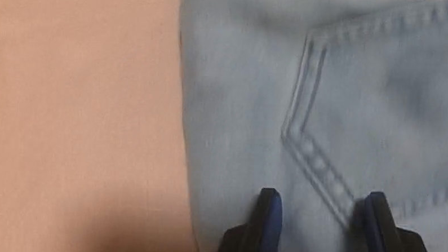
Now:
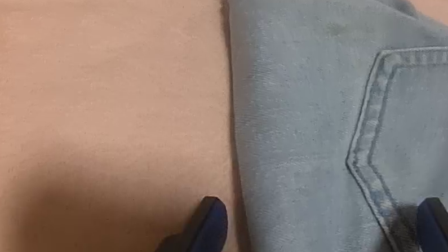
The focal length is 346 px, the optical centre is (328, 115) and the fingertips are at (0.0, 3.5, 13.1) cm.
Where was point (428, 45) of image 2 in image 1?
[359, 17]
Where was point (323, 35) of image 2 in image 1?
[258, 21]
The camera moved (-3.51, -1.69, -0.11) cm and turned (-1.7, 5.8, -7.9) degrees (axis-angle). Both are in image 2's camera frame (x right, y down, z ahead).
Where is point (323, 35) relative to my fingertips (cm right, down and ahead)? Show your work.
In image 1: (258, 21)
Lens distortion: small
With the camera's turn undone = (258, 21) rotated by (1.7, -5.8, 7.9) degrees = (235, -4)
Parallax in x = 235 - 323 = -88 px
Pixels from centre = 235 - 328 = -93 px
Depth = (focal length · move right - pixels from centre · move ahead) / parallax = (346 · (-3.51) - (-93) · (-0.11)) / (-88) = (-1214.46 - 10.23) / (-88) = -1224.69 / (-88) = 13.9 cm
Right of the camera = (x - centre x) · depth / focal length = (323 - 328) · 13.9 / 346 = -0.2 cm
Down from the camera = (y - centre y) · depth / focal length = (35 - 115) · 13.9 / 346 = -3.2 cm
Offset = (right, down, depth) - fingertips = (-0.2, -3.2, 13.9) - (0.0, 3.5, 13.1) = (-0.2, -6.7, 0.8) cm
Would the fingertips close on that exact spot? no
